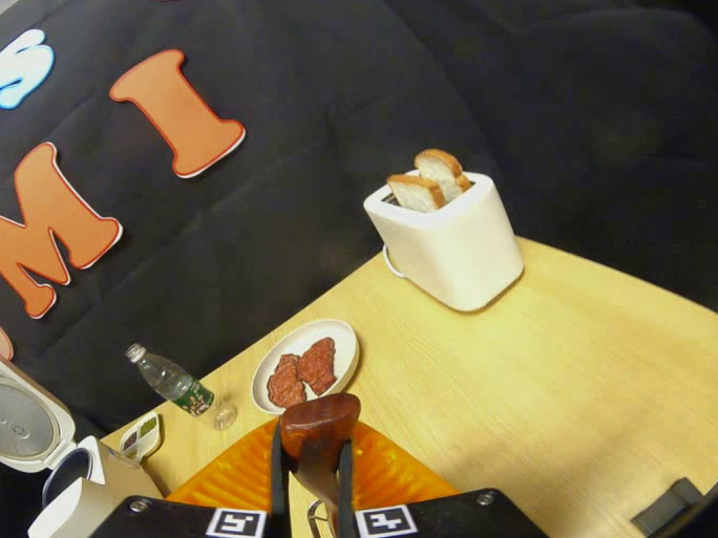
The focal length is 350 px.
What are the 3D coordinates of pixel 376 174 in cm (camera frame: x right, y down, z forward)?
(4.1, -22.7, 69.1)

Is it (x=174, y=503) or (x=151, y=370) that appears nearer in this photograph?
(x=174, y=503)

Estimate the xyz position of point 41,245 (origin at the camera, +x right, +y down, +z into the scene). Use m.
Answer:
(-0.651, -0.058, 0.462)

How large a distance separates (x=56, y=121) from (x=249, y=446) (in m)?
0.75

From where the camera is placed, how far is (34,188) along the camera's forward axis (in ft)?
1.37

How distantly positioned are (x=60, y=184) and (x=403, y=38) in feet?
2.70

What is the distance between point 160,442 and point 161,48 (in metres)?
0.92

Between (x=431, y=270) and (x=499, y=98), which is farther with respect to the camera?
(x=499, y=98)

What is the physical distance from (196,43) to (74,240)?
1.721 feet

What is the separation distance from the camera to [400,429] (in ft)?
1.07

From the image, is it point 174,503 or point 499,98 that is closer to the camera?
point 174,503

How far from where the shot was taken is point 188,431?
51.3 cm

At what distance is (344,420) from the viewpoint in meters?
0.11

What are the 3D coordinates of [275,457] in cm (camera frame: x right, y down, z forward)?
(-2.7, 7.7, 10.0)

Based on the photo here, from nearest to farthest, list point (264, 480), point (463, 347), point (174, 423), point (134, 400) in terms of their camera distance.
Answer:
point (264, 480) < point (463, 347) < point (174, 423) < point (134, 400)

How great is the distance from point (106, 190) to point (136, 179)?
0.07 metres

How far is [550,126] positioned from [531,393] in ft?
1.86

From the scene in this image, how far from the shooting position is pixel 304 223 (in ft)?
2.21

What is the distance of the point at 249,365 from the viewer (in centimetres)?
61.4

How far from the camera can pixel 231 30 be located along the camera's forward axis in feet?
1.57

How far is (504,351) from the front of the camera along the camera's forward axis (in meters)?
0.34

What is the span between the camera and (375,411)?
0.36 metres

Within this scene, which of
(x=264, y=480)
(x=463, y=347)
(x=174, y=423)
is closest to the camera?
(x=264, y=480)
